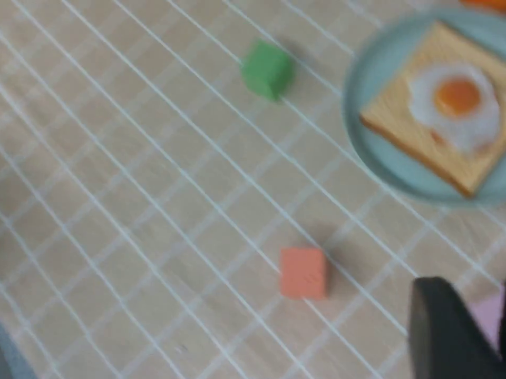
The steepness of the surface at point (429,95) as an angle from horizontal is 38°.
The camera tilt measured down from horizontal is 67°.
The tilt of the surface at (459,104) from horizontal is 4°.
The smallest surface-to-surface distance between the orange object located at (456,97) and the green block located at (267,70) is 132 millimeters.
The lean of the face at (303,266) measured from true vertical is 90°.
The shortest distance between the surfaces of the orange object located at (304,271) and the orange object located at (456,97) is 152 millimeters.
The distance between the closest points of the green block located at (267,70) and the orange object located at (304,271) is 151 millimeters.
